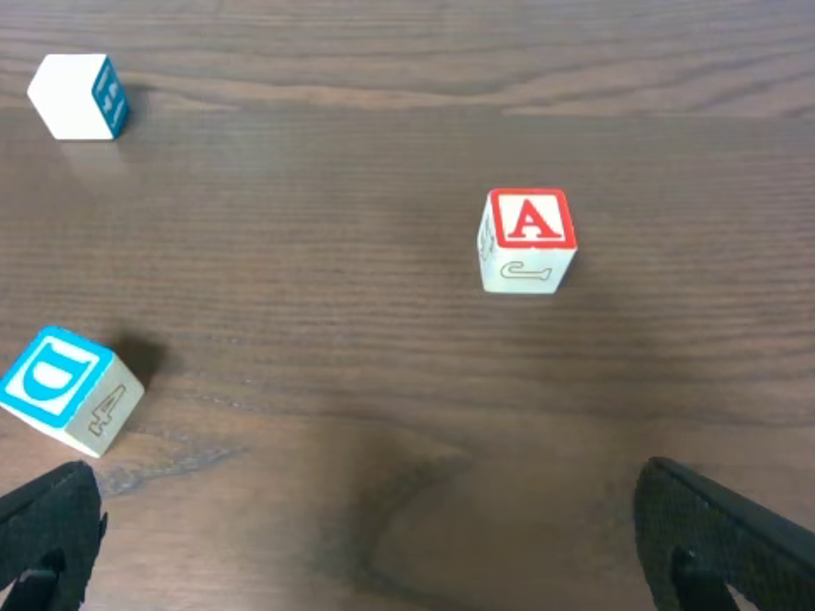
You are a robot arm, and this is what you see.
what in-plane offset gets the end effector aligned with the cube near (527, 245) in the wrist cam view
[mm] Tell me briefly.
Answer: 61 millimetres to the right and 7 millimetres up.
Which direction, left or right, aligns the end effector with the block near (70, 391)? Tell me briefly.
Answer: left
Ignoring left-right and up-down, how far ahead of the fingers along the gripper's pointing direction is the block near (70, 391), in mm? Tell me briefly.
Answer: Roughly 74 millimetres.
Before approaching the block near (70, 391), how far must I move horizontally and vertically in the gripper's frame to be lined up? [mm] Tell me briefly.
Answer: You'd move 92 millimetres to the left and 26 millimetres down.
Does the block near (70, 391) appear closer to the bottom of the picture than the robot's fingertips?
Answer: No.
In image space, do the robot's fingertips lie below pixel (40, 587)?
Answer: No.
